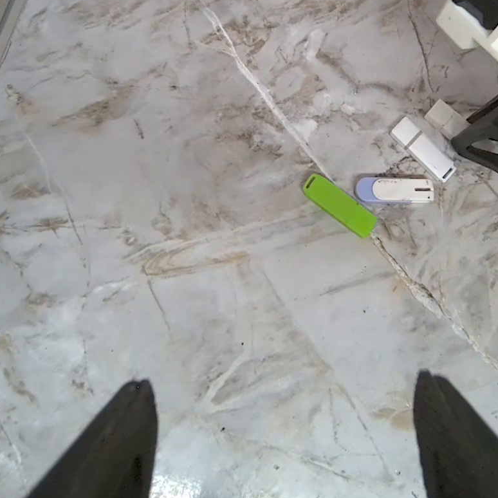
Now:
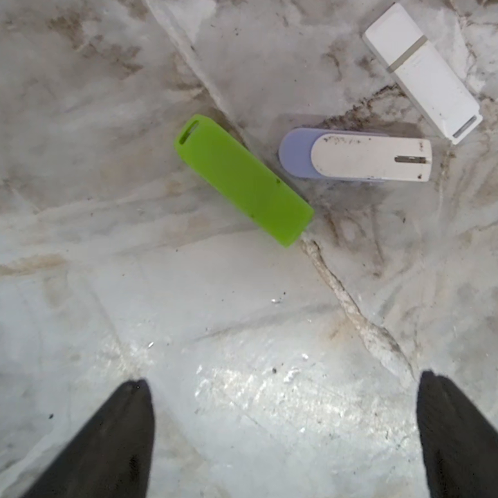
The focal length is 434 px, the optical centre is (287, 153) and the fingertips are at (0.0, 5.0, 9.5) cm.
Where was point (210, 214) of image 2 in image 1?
[322, 225]
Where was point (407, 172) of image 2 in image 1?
[422, 195]
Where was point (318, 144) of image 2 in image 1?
[376, 184]
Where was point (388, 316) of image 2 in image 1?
[423, 277]
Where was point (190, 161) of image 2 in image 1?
[310, 196]
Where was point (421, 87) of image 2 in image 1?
[423, 155]
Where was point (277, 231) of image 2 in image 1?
[358, 231]
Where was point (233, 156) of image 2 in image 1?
[333, 192]
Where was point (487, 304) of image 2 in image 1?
[477, 268]
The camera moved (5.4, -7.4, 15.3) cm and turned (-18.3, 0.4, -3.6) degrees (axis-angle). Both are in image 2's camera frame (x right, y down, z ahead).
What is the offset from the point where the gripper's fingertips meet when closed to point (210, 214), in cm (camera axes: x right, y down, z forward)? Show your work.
Same point in image 1: (322, 225)
Lens distortion: small
Corrected for the turn = (322, 225) rotated by (18.3, -0.4, 3.6) degrees = (319, 87)
Parallax in y = 87 − 214 = -127 px
Pixels from centre = 87 − 153 = -66 px
Depth = (focal length × move down − pixels from centre × move ahead) / parallax = (434 × (-7.4) − (-66) × 15.3) / (-127) = (-3211.6 − (-1009.8)) / (-127) = -2201.8 / (-127) = 17.3 cm
Right of the camera = (x − centre x) × depth / focal length = (210 − 287) × 17.3 / 434 = -3.1 cm
Down from the camera = (y − centre y) × depth / focal length = (214 − 153) × 17.3 / 434 = 2.4 cm
From the fingertips = (right, down, depth) − fingertips = (-3.1, 2.4, 17.3) − (0.0, 5.0, 9.5) = (-3.1, -2.6, 7.8) cm
Between the fingers? no
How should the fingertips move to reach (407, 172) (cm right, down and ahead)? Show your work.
Same point in image 1: (422, 195)
Lens distortion: small
Corrected for the turn = (422, 195) rotated by (18.3, -0.4, 3.6) degrees = (422, 63)
Parallax in y = 63 − 172 = -109 px
Pixels from centre = 63 − 153 = -90 px
Depth = (focal length × move down − pixels from centre × move ahead) / parallax = (434 × (-7.4) − (-90) × 15.3) / (-109) = (-3211.6 − (-1377)) / (-109) = -1834.6 / (-109) = 16.8 cm
Right of the camera = (x − centre x) × depth / focal length = (407 − 287) × 16.8 / 434 = 4.6 cm
Down from the camera = (y − centre y) × depth / focal length = (172 − 153) × 16.8 / 434 = 0.7 cm
From the fingertips = (right, down, depth) − fingertips = (4.6, 0.7, 16.8) − (0.0, 5.0, 9.5) = (4.6, -4.3, 7.3) cm
Between the fingers? no
